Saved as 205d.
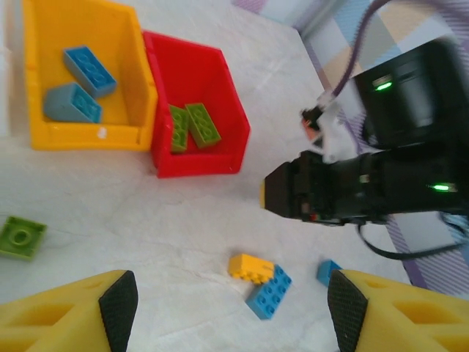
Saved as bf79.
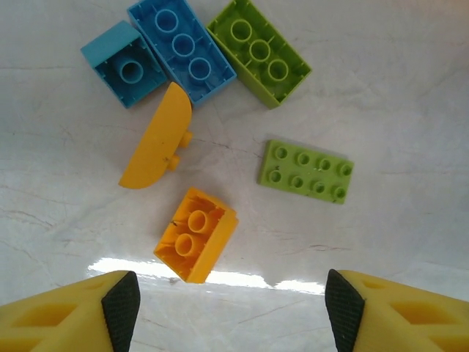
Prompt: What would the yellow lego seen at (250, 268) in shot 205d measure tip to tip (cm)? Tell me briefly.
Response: About 5.7 cm.

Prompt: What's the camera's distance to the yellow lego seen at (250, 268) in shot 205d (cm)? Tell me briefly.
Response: About 34.5 cm from the camera.

